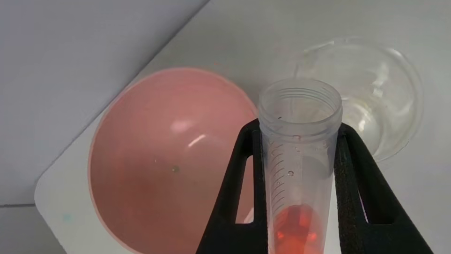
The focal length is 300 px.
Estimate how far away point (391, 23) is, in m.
0.29
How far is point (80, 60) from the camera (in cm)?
27.3
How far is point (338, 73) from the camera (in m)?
0.30
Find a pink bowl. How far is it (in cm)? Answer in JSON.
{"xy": [173, 121], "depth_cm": 28.8}
